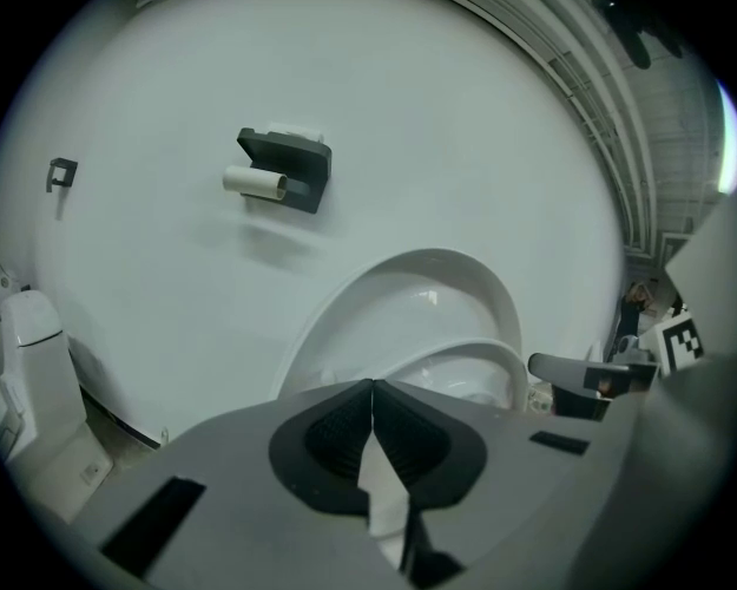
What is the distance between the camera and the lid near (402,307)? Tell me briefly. Depth: 8 in.
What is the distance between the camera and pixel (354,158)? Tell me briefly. Depth: 13 in.
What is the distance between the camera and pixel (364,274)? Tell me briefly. Depth: 6 in.
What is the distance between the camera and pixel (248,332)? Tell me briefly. Depth: 13 in.
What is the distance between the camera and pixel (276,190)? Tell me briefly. Depth: 9 in.
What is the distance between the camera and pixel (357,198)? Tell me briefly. Depth: 13 in.
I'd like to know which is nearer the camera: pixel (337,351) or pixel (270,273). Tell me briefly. Closer: pixel (337,351)
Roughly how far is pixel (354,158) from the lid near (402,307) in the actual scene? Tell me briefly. Just about 13 in.
